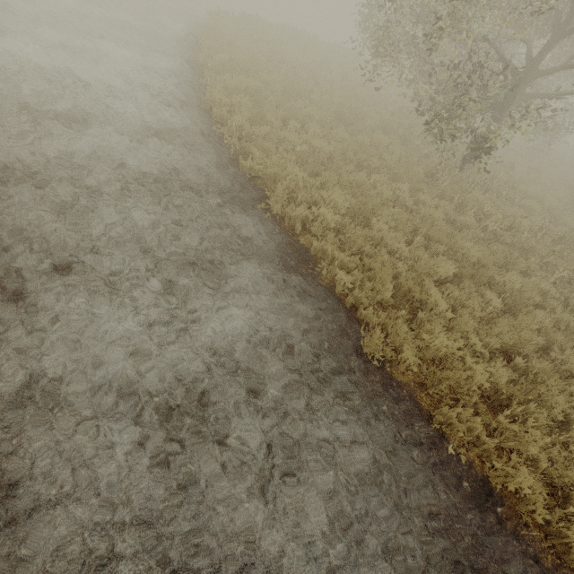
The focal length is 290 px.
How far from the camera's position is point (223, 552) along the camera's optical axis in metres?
2.69

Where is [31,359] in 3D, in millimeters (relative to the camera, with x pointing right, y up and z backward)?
(-2856, -808, -3213)

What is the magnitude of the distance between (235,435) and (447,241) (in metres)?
6.70

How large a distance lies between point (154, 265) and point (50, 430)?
8.06 ft

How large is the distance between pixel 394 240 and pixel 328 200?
1.68 metres

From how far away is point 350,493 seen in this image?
10.9 ft

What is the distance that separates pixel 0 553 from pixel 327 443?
3096 millimetres

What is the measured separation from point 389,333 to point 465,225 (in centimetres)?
564

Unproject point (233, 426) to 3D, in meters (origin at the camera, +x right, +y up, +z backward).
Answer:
(-0.64, -1.66, -3.42)

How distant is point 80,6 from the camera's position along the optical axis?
12094 mm

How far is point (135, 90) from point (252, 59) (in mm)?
6517

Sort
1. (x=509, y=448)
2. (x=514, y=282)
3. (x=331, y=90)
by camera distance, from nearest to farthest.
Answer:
(x=509, y=448) < (x=514, y=282) < (x=331, y=90)

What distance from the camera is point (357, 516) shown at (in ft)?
10.5

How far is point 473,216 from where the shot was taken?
9258 millimetres

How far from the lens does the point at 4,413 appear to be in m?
2.84

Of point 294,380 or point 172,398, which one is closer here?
point 172,398

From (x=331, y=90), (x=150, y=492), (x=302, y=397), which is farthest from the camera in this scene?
(x=331, y=90)

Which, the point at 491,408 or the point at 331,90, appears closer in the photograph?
the point at 491,408

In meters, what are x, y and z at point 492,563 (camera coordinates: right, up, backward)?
(2.34, -3.15, -3.27)

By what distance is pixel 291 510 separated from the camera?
306 centimetres

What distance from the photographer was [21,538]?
2371 millimetres

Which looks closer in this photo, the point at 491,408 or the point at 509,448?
the point at 509,448

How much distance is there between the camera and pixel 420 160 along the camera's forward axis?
1122cm
